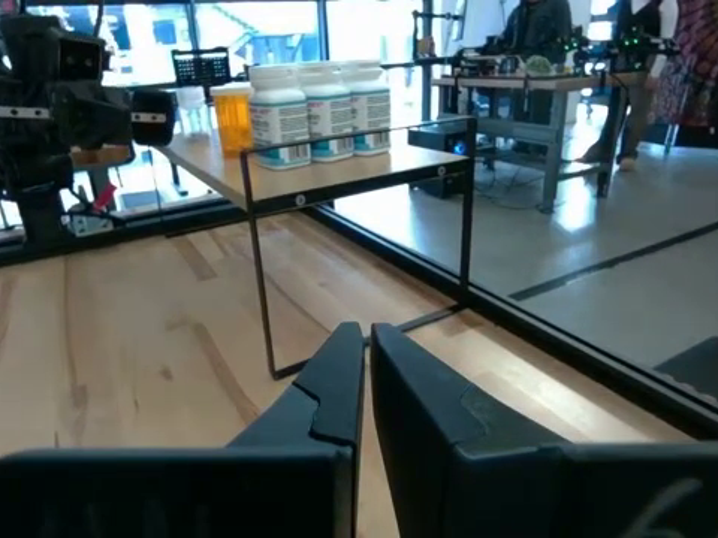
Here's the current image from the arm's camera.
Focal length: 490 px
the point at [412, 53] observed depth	13 ft
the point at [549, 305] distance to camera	7 ft
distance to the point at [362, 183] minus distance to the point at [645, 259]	-7 ft
